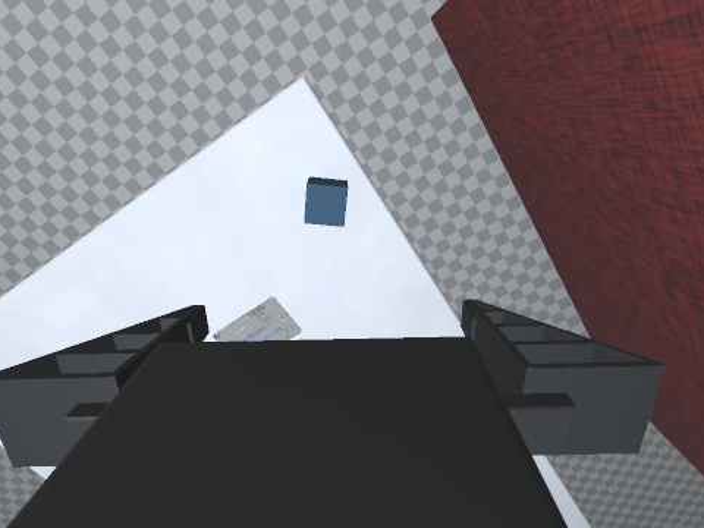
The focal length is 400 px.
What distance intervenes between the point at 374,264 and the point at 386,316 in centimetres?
6.4

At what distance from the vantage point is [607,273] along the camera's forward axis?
0.86m

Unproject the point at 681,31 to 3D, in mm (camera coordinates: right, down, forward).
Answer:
(304, -214, 363)

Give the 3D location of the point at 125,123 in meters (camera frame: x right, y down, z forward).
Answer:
(-0.586, -0.363, 1.060)

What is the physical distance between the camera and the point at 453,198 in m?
1.15

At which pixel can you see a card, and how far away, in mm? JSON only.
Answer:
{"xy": [261, 324], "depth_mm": 449}

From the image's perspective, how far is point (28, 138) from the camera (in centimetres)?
106.8

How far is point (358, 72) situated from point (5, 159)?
0.96 m

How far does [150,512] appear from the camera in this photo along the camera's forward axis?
0.168ft

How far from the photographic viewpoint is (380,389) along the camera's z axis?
0.07 m

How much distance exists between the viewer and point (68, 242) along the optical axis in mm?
1173

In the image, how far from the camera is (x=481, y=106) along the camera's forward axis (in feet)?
3.31

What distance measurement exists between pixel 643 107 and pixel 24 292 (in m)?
0.72

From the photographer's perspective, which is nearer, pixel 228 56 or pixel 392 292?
pixel 392 292

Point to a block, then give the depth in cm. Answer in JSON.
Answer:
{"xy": [326, 201], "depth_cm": 36.4}

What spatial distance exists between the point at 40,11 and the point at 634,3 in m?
1.21

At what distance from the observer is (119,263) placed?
0.42 m
